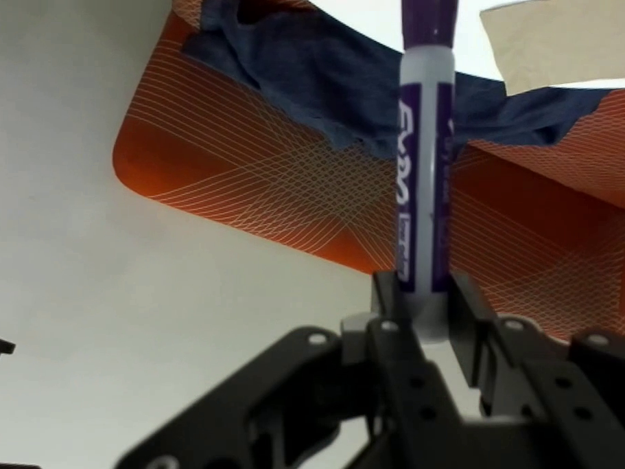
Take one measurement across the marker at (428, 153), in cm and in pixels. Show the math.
Actual span ~ 1.7 cm
Opposite edges: (397, 152), (450, 154)
Apparent span = sqrt((450 - 397)**2 + (154 - 152)**2) = 53 px
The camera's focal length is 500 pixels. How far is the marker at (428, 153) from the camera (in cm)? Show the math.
Depth = focal length * actual span / apparent span = 500 * 1.7 / 53 = 16.0 cm
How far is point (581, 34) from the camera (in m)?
0.42
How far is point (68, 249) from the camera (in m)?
1.07
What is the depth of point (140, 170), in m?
1.02
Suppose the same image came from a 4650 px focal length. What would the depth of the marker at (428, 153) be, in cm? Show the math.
Depth = focal length * actual span / apparent span = 4650 * 1.7 / 53 = 149.2 cm
